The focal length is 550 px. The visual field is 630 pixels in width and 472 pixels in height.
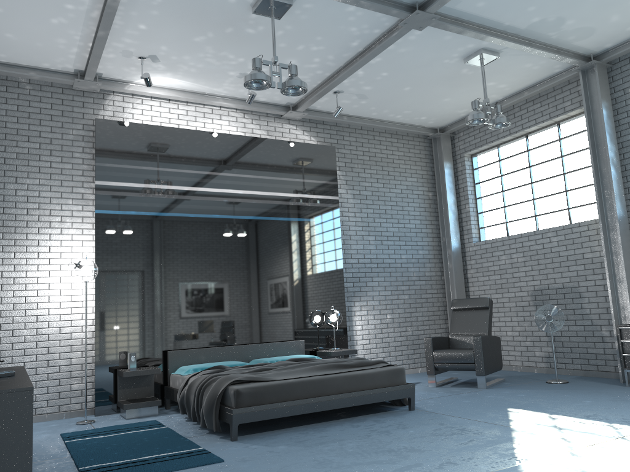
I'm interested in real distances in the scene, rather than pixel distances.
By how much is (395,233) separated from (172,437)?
509 centimetres

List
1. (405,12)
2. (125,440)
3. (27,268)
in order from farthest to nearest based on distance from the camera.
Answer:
(27,268), (405,12), (125,440)

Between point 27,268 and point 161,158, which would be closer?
point 27,268

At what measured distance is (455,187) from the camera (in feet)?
30.3

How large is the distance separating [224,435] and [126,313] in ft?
7.83

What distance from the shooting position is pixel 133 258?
6573 mm

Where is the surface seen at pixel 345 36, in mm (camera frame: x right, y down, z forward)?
(335, -2197, 6004)

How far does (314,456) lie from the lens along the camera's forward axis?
3.85 meters

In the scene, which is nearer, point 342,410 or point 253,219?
point 342,410

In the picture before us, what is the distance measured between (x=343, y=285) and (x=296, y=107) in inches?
105

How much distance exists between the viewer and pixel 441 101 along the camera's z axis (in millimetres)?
8035

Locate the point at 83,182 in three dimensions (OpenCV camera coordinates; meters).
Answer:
(-2.78, -0.64, 6.57)

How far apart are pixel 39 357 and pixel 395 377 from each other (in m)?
3.92

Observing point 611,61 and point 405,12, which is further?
point 611,61

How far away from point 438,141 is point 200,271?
4.77 metres

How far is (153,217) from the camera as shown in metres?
6.77

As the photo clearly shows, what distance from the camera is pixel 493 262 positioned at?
849cm

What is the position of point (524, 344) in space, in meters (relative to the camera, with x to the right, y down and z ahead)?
(3.05, 1.58, 7.94)

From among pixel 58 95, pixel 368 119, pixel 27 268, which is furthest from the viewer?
pixel 368 119

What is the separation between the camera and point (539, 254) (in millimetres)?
7747

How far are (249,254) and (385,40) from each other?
320cm

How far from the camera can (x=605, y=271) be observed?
6570 millimetres

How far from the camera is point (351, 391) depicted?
5.09 metres
